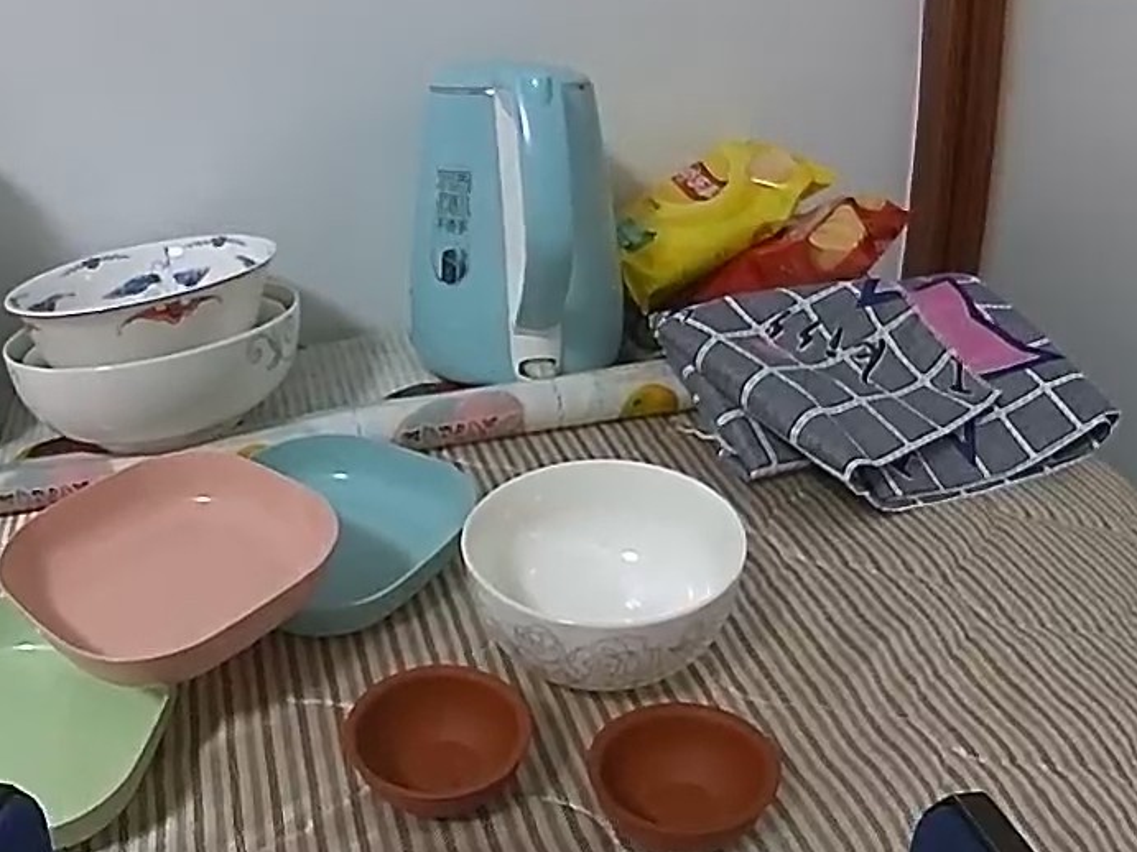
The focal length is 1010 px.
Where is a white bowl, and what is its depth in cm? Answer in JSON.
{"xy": [603, 566], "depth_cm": 47.6}
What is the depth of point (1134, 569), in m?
0.492
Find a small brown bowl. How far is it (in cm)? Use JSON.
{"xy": [438, 737], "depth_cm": 40.2}
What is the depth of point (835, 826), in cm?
36.3
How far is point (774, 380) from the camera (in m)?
0.560
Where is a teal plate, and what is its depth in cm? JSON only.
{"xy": [400, 507], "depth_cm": 54.3}
